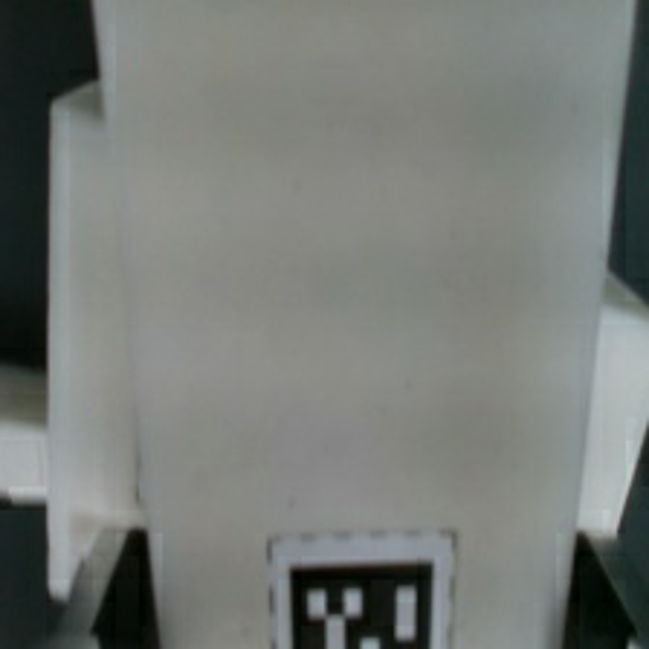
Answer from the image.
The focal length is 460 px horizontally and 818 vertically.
Point 15,572 lies at roughly 247 mm from the camera.
Point 624,253 lies at roughly 233 mm from the camera.
Point 73,56 lies at roughly 203 mm from the camera.
Point 36,62 lies at roughly 203 mm from the camera.
